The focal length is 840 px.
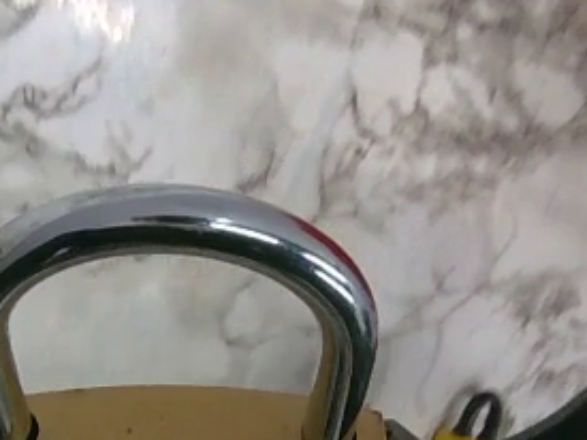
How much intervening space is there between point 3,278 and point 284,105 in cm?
19.0

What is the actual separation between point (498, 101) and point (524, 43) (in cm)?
2.5

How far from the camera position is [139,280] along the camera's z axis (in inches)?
10.13

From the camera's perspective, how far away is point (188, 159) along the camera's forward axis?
0.257 m

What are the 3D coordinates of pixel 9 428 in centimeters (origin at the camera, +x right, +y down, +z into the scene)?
(-4.3, 3.1, 12.0)

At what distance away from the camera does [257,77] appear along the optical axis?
10.54 inches

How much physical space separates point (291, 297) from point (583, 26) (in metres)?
0.200

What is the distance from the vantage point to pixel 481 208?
398mm

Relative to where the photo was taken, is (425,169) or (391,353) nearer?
(425,169)

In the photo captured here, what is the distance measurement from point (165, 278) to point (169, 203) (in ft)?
0.565

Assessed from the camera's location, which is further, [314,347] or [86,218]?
[314,347]

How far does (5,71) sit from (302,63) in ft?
0.347

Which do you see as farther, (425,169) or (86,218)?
(425,169)

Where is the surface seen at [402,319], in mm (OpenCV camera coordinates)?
(48, 45, 380)

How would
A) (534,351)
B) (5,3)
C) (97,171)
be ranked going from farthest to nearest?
(534,351)
(97,171)
(5,3)

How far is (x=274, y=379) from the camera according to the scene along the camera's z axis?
1.066 ft

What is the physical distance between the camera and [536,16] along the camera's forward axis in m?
0.376

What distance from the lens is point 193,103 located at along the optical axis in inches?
9.92

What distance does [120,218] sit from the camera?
94 millimetres

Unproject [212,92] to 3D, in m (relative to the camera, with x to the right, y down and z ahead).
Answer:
(-0.025, -0.037, 0.256)

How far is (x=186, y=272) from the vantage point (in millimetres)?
272

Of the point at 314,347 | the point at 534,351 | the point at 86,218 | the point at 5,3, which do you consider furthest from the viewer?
the point at 534,351

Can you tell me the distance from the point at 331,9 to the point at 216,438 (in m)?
0.183
